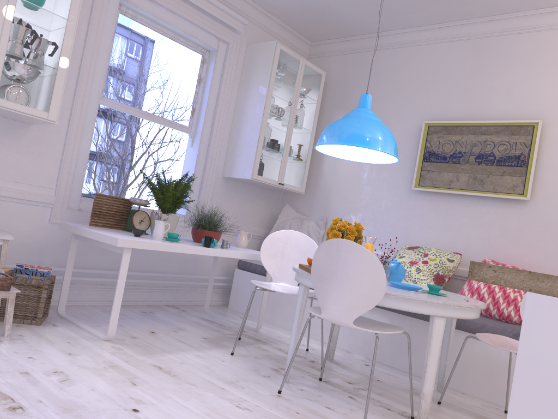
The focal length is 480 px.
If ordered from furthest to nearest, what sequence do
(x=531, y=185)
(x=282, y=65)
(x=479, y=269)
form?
(x=282, y=65), (x=531, y=185), (x=479, y=269)

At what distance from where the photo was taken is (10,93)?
9.28 ft

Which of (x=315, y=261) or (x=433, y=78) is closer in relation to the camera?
(x=315, y=261)

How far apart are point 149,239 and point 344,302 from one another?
1.44m

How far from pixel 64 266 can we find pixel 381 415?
2.49 metres

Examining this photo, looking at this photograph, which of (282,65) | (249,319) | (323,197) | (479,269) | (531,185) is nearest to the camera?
(479,269)

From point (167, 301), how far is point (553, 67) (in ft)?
12.2

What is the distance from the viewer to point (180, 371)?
8.39 ft

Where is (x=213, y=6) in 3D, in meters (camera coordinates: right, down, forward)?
(-0.58, -1.79, 4.27)

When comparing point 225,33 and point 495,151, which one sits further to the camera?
point 225,33

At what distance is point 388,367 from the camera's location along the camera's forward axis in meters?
3.45

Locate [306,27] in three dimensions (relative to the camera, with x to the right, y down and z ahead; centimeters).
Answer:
(28, -188, 499)

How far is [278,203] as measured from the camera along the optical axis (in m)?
5.35

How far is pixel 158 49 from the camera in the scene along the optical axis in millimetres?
4162

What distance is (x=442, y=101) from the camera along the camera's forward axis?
4.35 m

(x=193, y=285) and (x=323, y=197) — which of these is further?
(x=323, y=197)

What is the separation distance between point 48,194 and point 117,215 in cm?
49

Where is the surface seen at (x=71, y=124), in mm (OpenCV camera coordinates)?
(-1506, -619, 3510)

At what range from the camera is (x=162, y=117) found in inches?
168

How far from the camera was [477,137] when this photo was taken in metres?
4.03

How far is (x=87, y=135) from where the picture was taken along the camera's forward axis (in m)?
3.66

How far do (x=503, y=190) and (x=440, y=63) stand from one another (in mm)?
1352

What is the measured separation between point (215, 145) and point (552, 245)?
2946 mm
